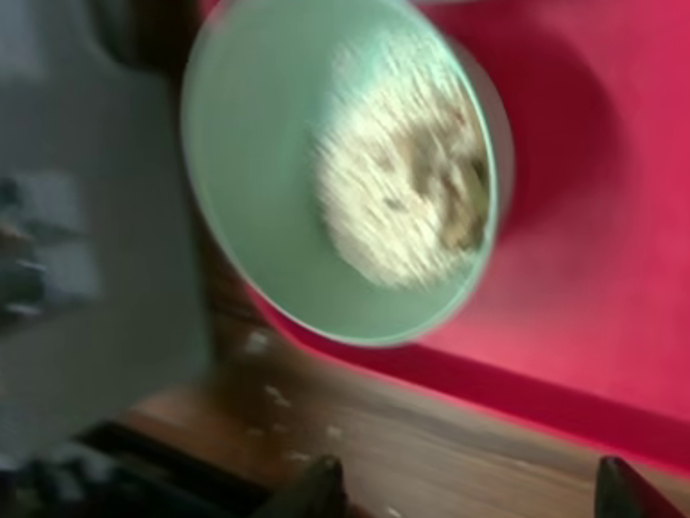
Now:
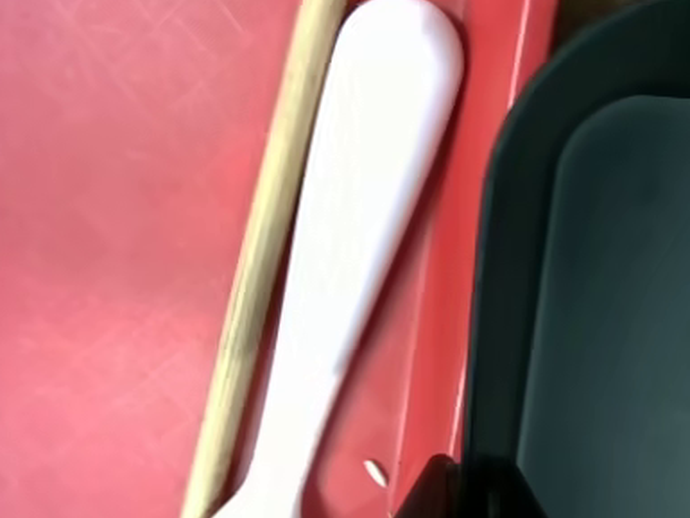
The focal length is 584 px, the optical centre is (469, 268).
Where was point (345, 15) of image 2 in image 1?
out of view
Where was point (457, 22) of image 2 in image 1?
out of view
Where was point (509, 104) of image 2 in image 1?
out of view
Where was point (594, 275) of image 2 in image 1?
out of view
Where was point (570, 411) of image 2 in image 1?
out of view
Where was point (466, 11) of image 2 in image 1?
out of view
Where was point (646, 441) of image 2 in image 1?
out of view
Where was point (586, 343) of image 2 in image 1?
out of view
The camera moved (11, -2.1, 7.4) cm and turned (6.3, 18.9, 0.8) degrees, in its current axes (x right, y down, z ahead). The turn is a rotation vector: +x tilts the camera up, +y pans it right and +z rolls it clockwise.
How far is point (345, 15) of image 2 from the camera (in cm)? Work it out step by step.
Match in image 1: out of view, so can't triangulate
Depth by eye: about 10.8 cm
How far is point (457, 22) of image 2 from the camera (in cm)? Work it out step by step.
Match in image 1: out of view, so can't triangulate
Depth by eye: about 10.8 cm
